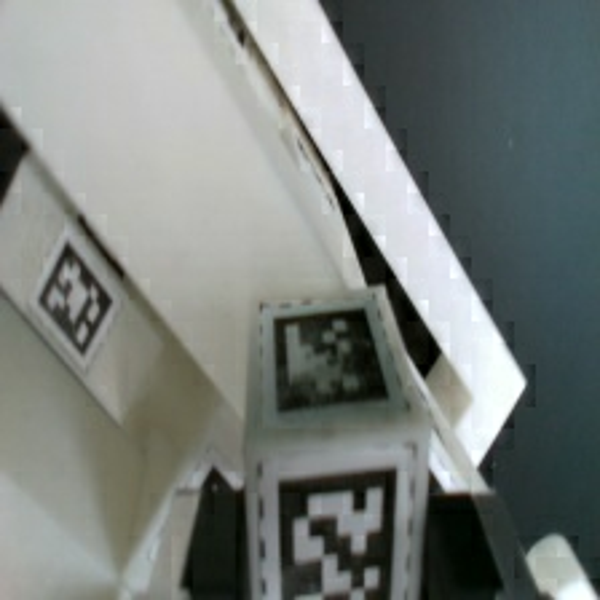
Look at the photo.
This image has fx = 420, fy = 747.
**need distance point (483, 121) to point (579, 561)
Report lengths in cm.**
My estimate is 19.2cm.

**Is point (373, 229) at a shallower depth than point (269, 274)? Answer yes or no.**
No.

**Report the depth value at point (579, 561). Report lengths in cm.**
Estimated at 28.0cm.

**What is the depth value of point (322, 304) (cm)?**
Depth: 9.7cm.

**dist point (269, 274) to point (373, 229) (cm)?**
It's about 8.3cm.

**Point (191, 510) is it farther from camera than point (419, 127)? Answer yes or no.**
No.

